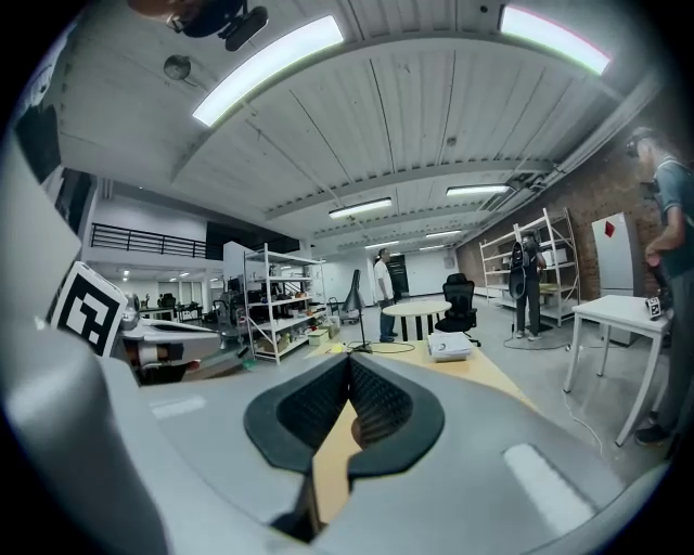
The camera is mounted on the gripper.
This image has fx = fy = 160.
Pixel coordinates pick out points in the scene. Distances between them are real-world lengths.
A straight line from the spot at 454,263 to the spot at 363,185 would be 14.1 feet long.
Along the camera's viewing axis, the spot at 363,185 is 7.9 feet out.
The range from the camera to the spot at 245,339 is 8.7 feet.
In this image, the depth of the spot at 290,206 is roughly 9.3 feet.
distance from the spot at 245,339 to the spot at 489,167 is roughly 16.8 feet
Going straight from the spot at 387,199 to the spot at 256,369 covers 10.9 feet.
